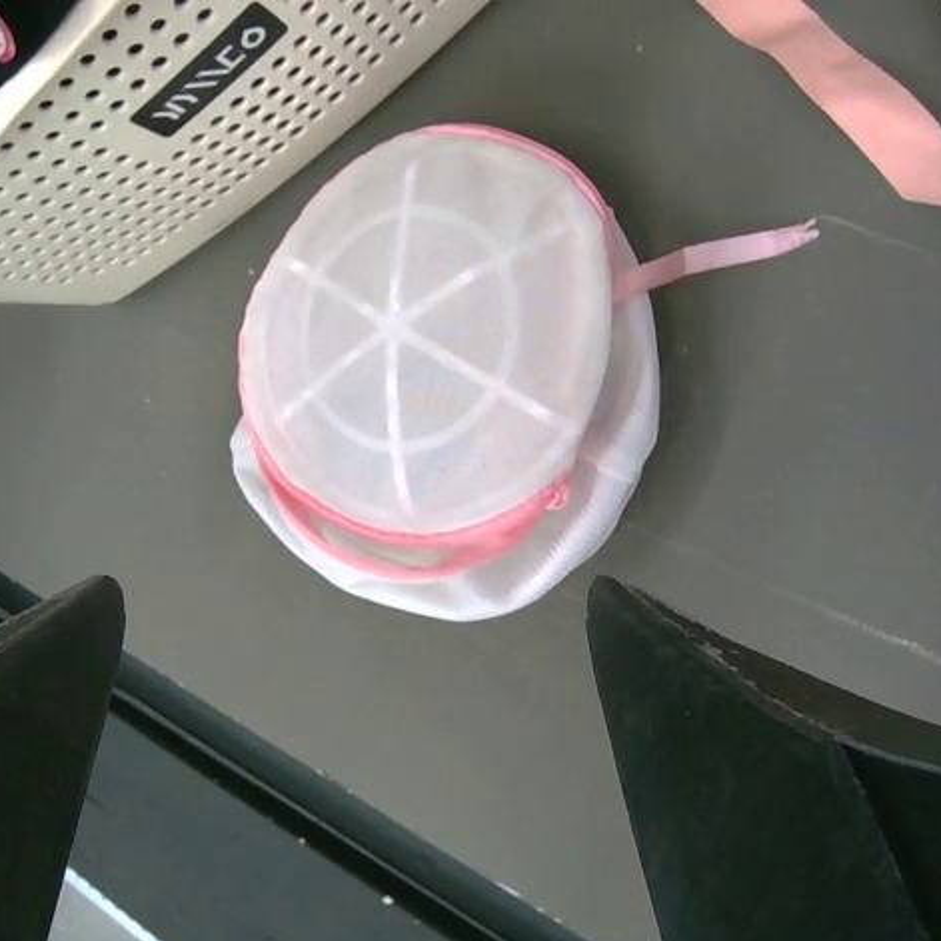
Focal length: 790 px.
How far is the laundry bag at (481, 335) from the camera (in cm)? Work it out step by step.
Actual size ≈ 18.3 cm
Edge pixels: (318, 573), (589, 179)
Size in the image = √((589 − 318)² + (573 − 179)²) = 478 px
Distance from the camera = focal length × actual size / size in the image = 790 × 18.3 / 478 = 30.2 cm
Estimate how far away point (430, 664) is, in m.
0.365
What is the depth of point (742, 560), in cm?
29.9
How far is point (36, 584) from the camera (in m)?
0.477
